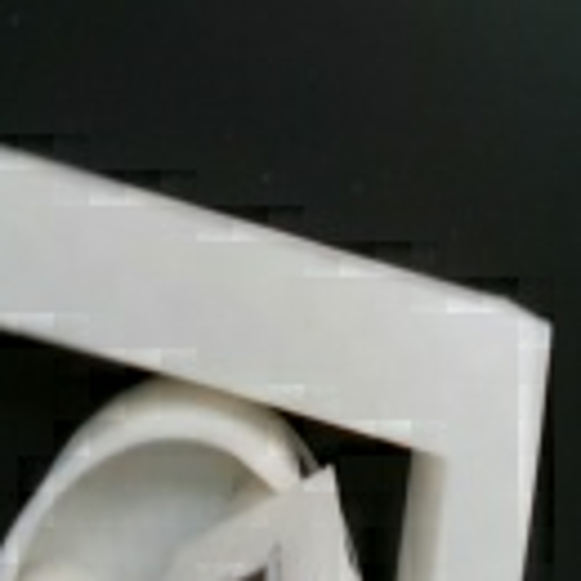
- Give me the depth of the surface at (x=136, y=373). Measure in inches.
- around 7.0 in
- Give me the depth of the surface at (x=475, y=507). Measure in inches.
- around 6.2 in
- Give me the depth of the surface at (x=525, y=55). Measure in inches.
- around 7.2 in
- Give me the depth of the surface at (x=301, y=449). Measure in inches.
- around 6.7 in
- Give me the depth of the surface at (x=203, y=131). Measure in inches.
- around 7.0 in
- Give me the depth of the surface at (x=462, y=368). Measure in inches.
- around 6.2 in
